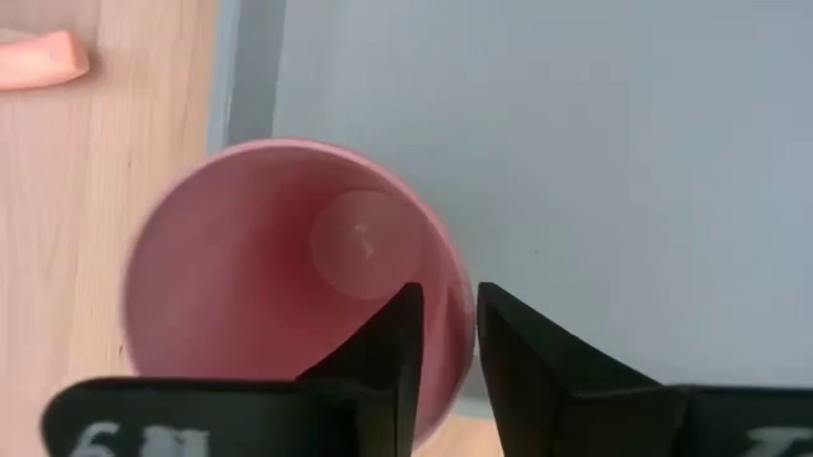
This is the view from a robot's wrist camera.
Query: Judged from the camera's view, is the sentence 'the orange handle is not on the gripper's right' false or true?
Result: true
Query: If a left-to-right scan line sweeps across the photo, does it pass the gripper before or after the orange handle?
Result: after
